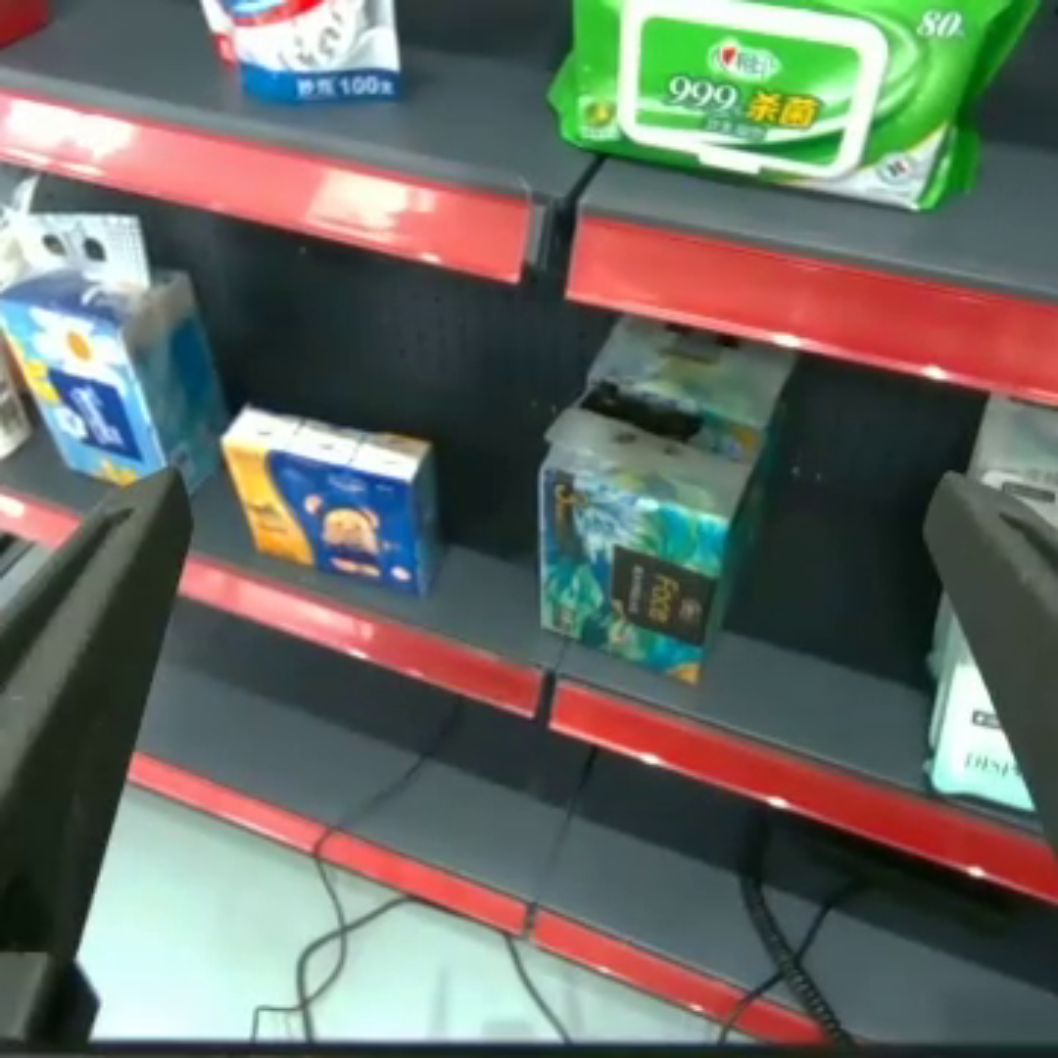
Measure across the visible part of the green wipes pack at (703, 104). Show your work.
Physical span ≈ 19.4 cm
Edges: (553, 104), (968, 104)
Apparent span = 968 − 553 = 415 px
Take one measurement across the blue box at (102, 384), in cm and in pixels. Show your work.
Physical span ≈ 15.3 cm
Edges: (36, 404), (211, 354)
Apparent span = √((211 − 36)² + (404 − 354)²) = 182 px
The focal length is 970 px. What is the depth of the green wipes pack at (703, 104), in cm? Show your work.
Distance from the camera = focal length × physical span ÷ apparent span = 970 × 19.4 ÷ 415 = 45.3 cm
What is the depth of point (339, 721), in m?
1.075
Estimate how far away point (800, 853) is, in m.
0.990
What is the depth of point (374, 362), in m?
0.961
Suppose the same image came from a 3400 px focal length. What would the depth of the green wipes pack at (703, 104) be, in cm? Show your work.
Distance from the camera = focal length × physical span ÷ apparent span = 3400 × 19.4 ÷ 415 = 158.9 cm
